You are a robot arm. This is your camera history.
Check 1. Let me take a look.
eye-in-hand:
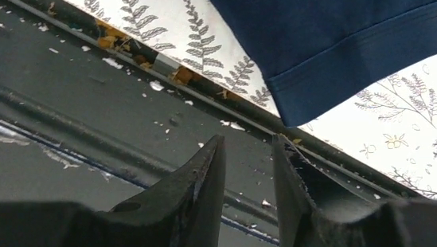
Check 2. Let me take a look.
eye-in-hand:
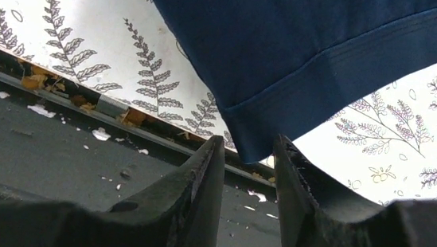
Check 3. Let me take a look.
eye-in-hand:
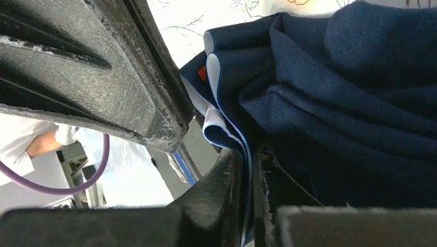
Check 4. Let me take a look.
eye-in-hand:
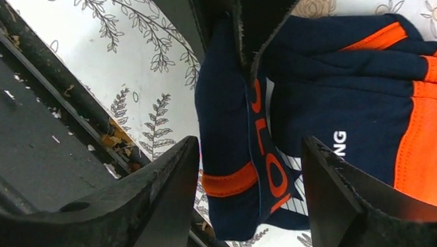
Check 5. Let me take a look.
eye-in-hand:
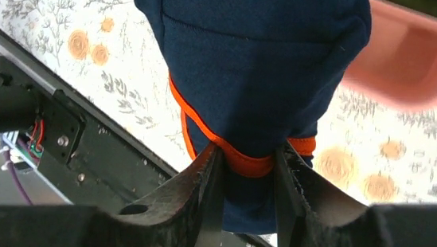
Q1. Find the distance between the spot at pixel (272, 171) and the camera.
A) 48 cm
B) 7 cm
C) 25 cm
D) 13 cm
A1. D) 13 cm

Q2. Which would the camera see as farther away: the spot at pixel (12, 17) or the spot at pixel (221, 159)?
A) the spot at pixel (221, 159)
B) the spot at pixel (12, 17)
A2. B) the spot at pixel (12, 17)

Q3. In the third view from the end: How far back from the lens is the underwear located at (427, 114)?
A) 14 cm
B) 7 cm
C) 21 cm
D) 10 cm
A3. B) 7 cm

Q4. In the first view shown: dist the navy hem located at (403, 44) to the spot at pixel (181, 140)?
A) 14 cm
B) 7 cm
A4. A) 14 cm

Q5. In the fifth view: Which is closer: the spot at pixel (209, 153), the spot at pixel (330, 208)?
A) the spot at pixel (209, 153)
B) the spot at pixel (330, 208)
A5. B) the spot at pixel (330, 208)

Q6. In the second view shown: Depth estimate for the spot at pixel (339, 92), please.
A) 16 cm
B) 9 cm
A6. A) 16 cm

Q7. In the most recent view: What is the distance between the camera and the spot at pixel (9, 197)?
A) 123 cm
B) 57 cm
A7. B) 57 cm

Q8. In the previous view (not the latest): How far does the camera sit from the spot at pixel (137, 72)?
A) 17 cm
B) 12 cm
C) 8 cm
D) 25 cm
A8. A) 17 cm

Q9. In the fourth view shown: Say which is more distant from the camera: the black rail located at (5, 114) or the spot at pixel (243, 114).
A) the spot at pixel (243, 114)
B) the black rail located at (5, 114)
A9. B) the black rail located at (5, 114)

